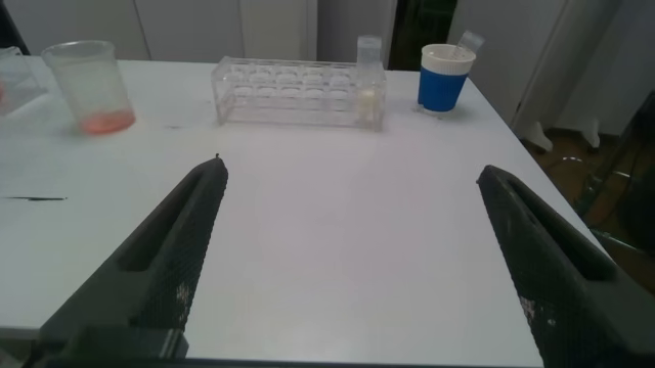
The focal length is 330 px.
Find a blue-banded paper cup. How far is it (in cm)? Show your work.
Pixel: (446, 64)
Edge pixels: (444, 111), (449, 45)
Span in the image = sqrt((449 - 444)^2 + (111 - 45)^2) = 66 px
True span: about 10.2 cm
Distance = focal length * true span / span in the image = 330 * 10.2 / 66 = 51.0 cm
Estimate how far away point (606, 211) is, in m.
1.393
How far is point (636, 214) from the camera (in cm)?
127.9
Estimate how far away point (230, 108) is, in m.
0.476
